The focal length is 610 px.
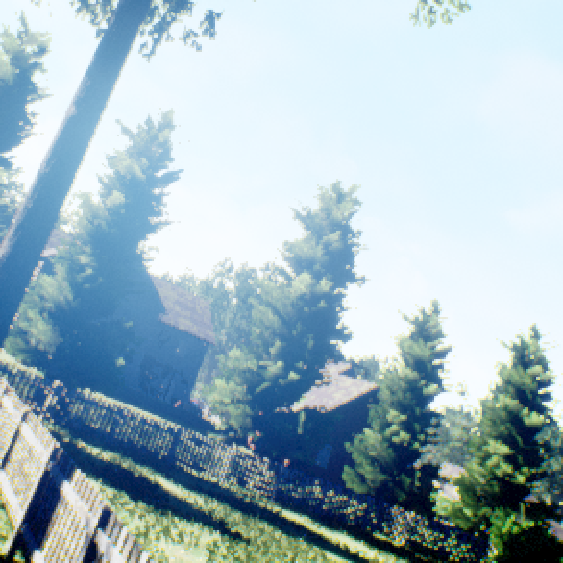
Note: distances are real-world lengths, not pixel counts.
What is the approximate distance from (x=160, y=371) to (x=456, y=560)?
35.0 m

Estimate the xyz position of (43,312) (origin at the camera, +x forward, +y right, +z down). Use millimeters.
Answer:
(23163, -9150, 1093)

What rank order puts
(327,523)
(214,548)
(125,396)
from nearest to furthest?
(214,548)
(327,523)
(125,396)

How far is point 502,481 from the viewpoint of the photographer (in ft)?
116

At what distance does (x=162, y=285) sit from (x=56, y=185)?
56364 millimetres

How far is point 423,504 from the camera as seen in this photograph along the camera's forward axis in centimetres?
3133

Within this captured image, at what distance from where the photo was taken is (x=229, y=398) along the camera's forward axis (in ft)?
88.7

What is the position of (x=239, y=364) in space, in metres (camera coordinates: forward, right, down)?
(26.87, -1.91, 3.24)

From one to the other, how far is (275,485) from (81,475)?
1873cm

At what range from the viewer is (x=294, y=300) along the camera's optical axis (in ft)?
93.2

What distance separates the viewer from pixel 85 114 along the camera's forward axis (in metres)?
9.12

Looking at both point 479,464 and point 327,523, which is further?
point 479,464

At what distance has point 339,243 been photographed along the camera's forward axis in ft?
92.8

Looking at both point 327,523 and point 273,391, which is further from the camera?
point 273,391

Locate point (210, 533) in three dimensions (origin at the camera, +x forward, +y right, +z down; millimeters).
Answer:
(15359, -1749, 5595)

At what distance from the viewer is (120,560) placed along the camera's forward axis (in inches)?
239

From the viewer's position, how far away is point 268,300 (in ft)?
96.5

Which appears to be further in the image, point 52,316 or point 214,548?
point 52,316

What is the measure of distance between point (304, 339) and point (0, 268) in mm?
19035

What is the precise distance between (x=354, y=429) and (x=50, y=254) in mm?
25939

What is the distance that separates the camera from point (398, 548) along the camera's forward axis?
27340 millimetres

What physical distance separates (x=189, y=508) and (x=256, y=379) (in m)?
10.2

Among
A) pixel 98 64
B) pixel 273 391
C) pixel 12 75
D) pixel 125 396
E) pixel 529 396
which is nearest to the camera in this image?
pixel 98 64
